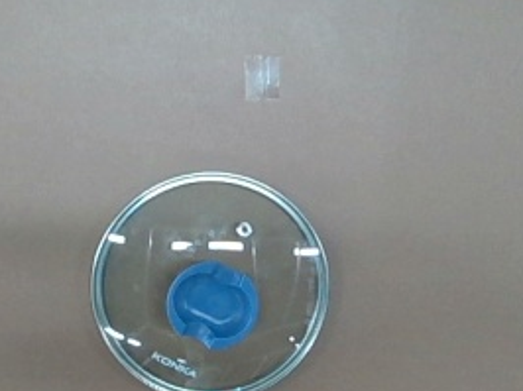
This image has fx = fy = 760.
Q1. the blue knob, width
Answer in millimeters. Roughly is fine. Number only.
A1. 62

Q2. Need depth of the blue knob from the camera. Answer in millimeters. Roughly is fine. Number only.
A2. 508

